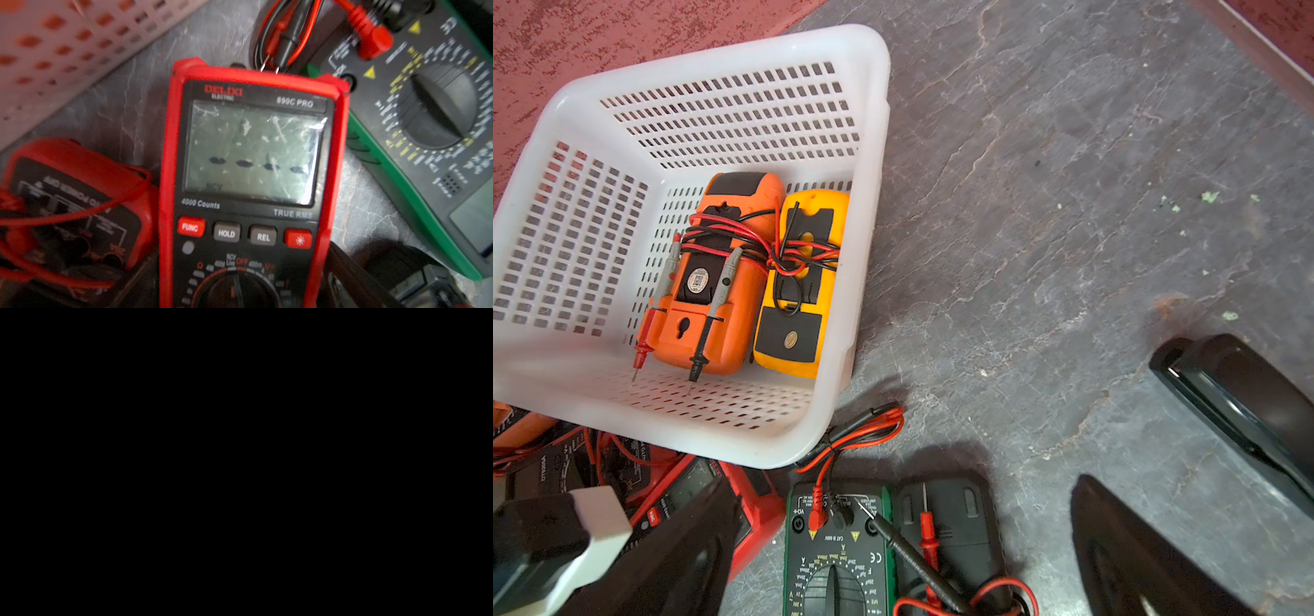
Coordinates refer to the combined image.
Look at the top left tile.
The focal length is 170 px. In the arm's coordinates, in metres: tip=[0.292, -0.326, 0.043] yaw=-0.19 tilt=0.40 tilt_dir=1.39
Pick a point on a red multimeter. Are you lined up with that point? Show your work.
Red multimeter: at (247, 159)
Where the gripper would land: (245, 250)
Error right in the image ≈ 0.002 m
Error up in the image ≈ 0.049 m
Image right, in the arm's axes = (cos(yaw), sin(yaw)) = (cos(-0.19), sin(-0.19)) = (0.982, -0.189)
Image up, in the arm's axes = (-sin(yaw), cos(yaw)) = (0.189, 0.982)
Move = error right * image right + error up * image up = 0.002 * (0.982, -0.189) + 0.049 * (0.189, 0.982) = (0.011, 0.048) m
Target = tip + move = (0.292, -0.326) + (0.011, 0.048) = (0.303, -0.278) m
Distance to move = sqrt(0.011^2 + 0.048^2) = 0.049 m
Lined up (within 0.02 m)? 0.049 >= 0.02, so no
